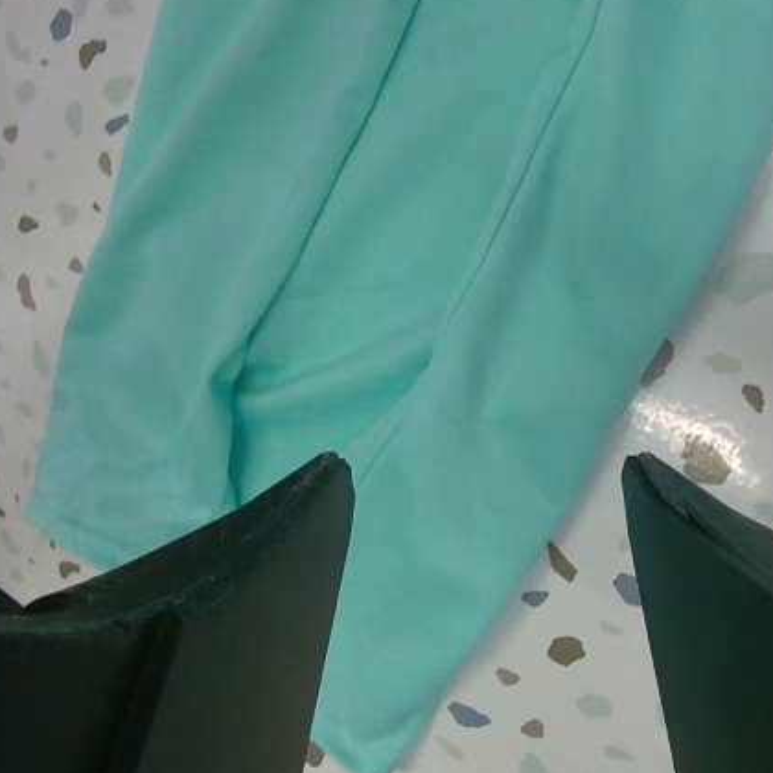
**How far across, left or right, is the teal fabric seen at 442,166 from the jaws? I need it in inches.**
To be in line with the teal fabric seen at 442,166, the fingertips should slide 0.7 inches left.

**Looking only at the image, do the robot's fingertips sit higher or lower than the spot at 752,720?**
The robot's fingertips are higher in the image.

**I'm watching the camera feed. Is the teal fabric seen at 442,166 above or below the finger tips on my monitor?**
In the picture, the teal fabric seen at 442,166 is above the finger tips.

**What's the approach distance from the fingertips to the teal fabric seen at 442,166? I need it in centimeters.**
In the pointing direction, the distance still to close between the jaws and the teal fabric seen at 442,166 is 15.1 centimeters.

